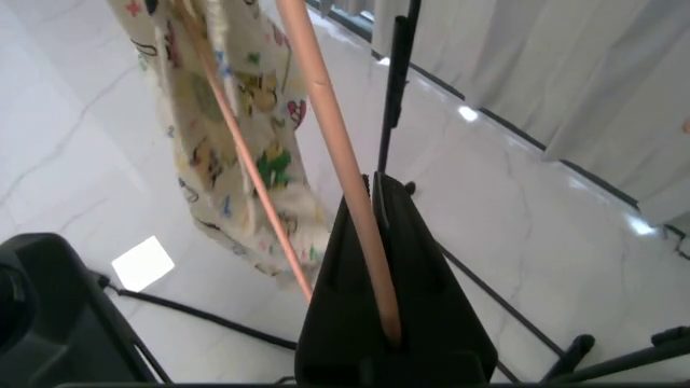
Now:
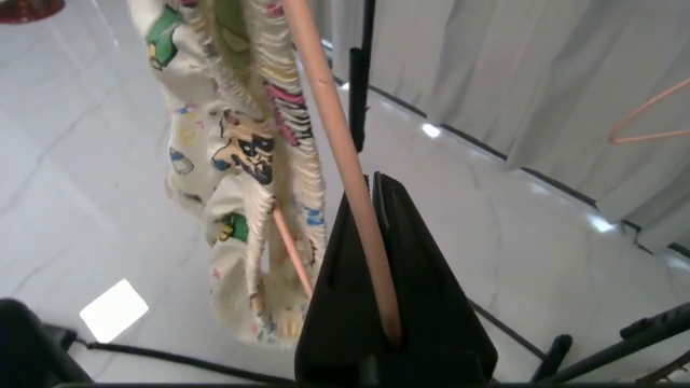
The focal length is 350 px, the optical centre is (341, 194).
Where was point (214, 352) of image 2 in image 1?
[233, 312]
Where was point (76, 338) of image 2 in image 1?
[108, 284]
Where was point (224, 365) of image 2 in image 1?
[241, 325]
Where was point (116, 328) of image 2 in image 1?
[145, 280]
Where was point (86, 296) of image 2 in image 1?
[119, 247]
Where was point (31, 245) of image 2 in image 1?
[71, 194]
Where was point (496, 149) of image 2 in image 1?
[535, 138]
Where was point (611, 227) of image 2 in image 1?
[652, 231]
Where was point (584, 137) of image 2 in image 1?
[635, 132]
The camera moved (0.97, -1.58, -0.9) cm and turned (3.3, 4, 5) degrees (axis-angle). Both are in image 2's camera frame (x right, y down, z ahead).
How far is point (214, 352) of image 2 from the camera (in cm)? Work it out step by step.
Match in image 1: (233, 312)
Lens distortion: small
With the camera's turn undone = (233, 312) rotated by (-3.3, -4, -5) degrees = (215, 349)
Shift in y = 349 - 352 = -3 px, too small to triangulate
Estimated depth ≈ 101.6 cm
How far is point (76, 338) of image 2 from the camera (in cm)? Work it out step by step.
Match in image 1: (108, 284)
Lens distortion: small
With the camera's turn undone = (108, 284) rotated by (-3.3, -4, -5) degrees = (76, 334)
Shift in y = 334 - 338 = -4 px, too small to triangulate
Estimated depth ≈ 102.2 cm
